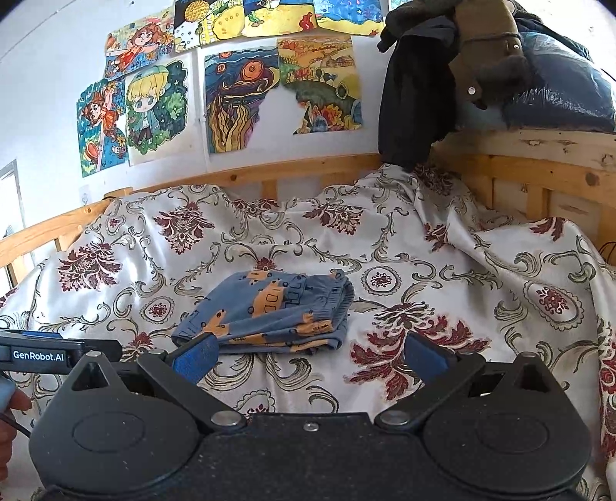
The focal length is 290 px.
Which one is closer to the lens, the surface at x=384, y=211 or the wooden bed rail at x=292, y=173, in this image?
The surface at x=384, y=211 is closer.
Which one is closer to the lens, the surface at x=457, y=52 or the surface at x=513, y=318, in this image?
The surface at x=513, y=318 is closer.
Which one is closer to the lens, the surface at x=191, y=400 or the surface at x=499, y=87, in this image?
The surface at x=191, y=400 is closer.
